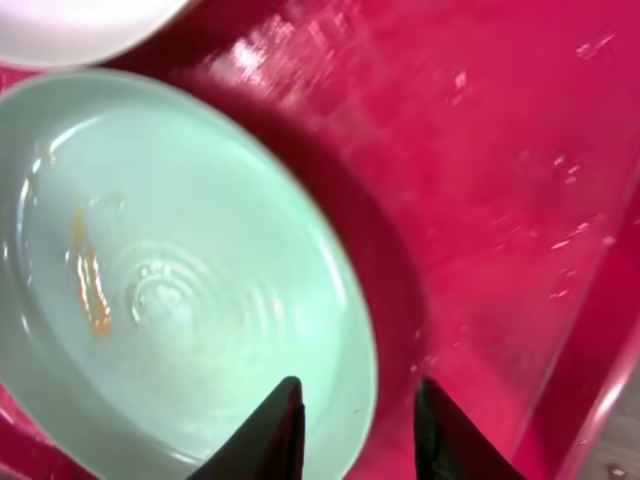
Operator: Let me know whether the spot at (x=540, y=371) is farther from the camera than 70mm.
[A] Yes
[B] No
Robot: [A] Yes
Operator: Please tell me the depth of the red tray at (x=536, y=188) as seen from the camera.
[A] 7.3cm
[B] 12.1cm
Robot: [B] 12.1cm
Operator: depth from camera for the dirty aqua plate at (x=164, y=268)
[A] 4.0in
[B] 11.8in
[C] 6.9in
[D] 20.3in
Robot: [C] 6.9in
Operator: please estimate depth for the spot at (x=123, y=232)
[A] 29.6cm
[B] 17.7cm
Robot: [B] 17.7cm
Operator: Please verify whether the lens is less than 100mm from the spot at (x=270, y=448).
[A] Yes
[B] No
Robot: [A] Yes
